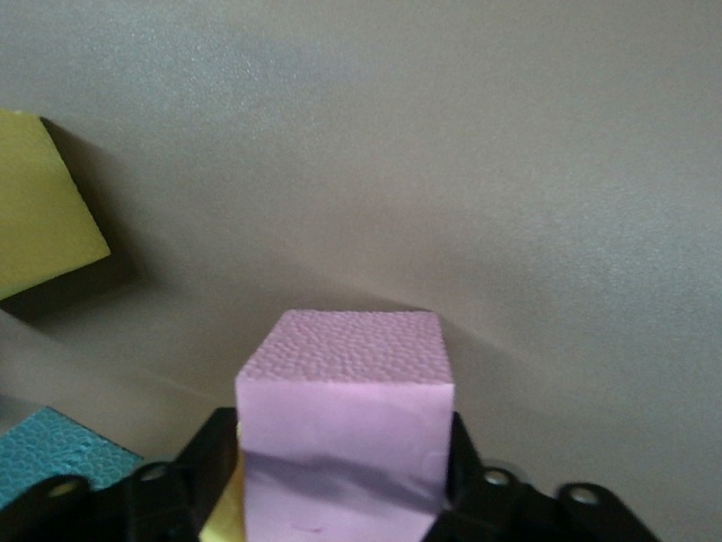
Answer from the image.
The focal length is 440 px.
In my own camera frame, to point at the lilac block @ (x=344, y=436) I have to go up.
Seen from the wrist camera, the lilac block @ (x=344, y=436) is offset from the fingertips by 5 mm to the right.
